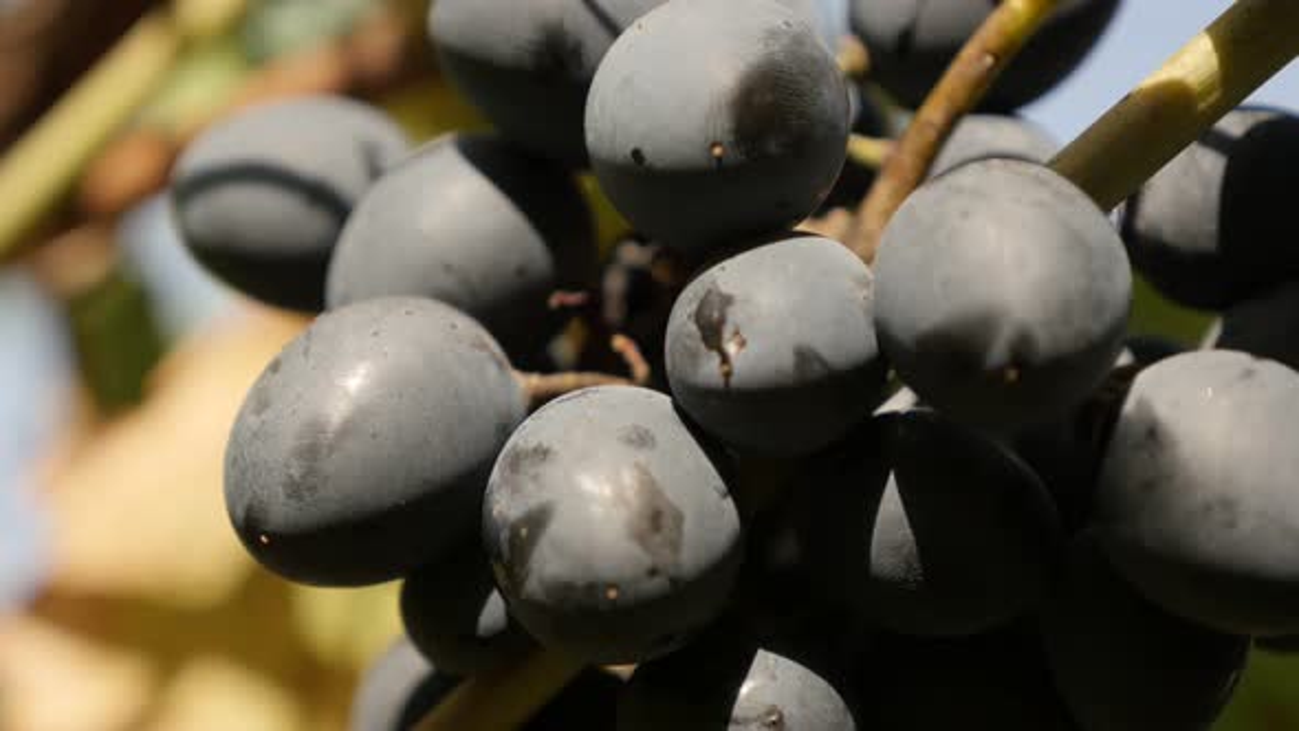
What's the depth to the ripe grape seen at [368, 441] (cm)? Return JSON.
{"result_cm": 14.3}

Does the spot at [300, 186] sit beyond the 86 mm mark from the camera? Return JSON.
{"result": true}

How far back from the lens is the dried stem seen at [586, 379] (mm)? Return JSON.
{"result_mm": 153}

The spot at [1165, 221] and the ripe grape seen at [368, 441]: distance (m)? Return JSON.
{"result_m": 0.057}

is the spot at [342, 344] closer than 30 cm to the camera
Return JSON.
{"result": true}

